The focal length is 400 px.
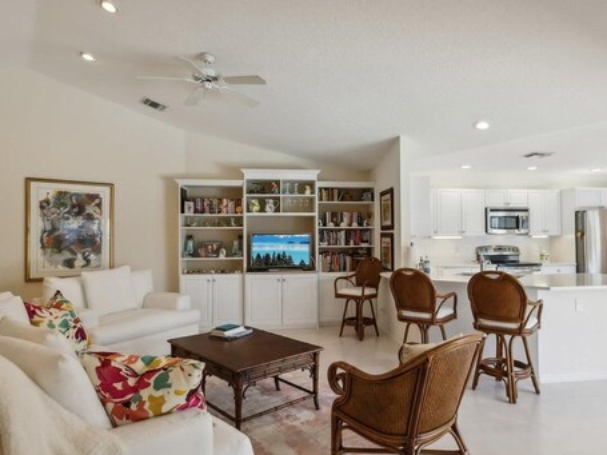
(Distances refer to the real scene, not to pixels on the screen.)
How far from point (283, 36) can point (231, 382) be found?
259 cm

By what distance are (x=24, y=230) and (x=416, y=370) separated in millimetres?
5144

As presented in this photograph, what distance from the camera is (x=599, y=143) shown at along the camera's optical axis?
4.44 metres

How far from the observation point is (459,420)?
2.76 metres

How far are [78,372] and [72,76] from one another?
461cm

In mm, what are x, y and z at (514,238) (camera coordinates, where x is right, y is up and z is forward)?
(3578, -181, 6490)

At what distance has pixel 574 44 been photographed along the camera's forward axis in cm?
272

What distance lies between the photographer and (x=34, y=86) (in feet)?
16.8

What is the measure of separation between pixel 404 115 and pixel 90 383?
3.64 meters

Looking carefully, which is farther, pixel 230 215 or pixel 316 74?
pixel 230 215

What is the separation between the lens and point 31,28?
13.3ft

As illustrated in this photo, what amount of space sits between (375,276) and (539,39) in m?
3.36

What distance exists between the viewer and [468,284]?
10.7 ft

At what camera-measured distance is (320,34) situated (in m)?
3.06

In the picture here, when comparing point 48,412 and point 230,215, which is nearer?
point 48,412

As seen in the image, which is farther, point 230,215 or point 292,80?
point 230,215

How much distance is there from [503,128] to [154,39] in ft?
11.6

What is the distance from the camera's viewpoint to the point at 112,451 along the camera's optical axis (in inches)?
54.0

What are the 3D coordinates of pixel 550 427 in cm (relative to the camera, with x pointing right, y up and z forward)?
(169, -137, 259)

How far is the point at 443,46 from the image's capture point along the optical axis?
2.95 m

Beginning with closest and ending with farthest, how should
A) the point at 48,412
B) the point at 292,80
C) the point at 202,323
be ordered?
the point at 48,412
the point at 292,80
the point at 202,323

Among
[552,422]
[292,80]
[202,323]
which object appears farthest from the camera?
[202,323]

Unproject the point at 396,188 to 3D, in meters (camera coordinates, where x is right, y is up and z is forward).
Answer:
(1.16, 0.47, 4.82)
